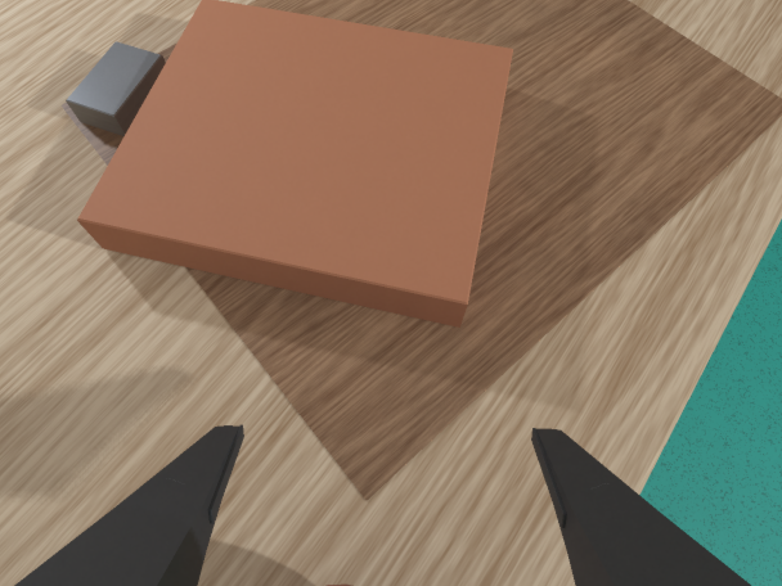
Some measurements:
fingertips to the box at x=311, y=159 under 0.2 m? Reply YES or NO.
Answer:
YES.
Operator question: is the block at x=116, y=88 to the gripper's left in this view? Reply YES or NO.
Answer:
YES.
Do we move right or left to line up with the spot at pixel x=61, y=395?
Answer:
Going by the photo, left.
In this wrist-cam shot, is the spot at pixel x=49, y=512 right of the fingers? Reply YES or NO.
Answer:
NO.
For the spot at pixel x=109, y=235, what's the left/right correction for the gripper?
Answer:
That's 0.129 m left.
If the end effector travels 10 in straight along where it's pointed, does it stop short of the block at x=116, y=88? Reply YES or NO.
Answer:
NO.
